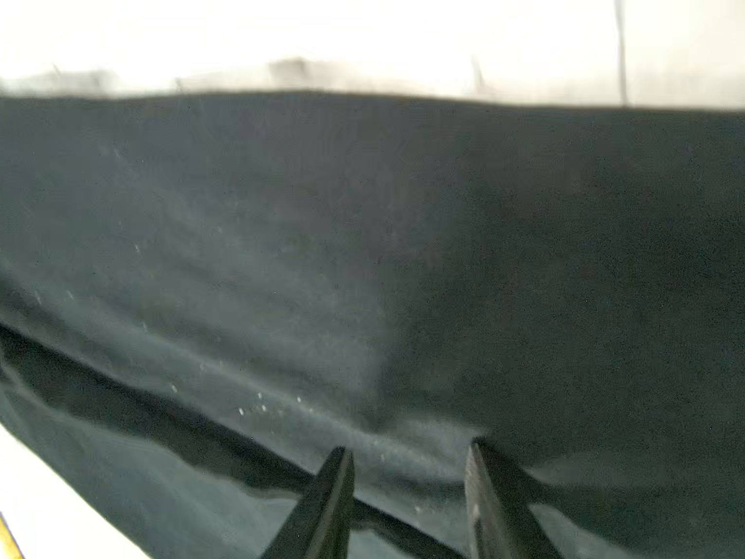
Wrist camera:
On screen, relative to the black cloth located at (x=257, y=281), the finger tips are lower.
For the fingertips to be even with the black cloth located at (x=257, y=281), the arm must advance 0.028 metres.
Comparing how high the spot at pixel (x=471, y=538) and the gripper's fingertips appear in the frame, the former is lower.
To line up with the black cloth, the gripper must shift left.
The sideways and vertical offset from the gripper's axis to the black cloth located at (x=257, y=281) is 0.049 metres left and 0.044 metres up.
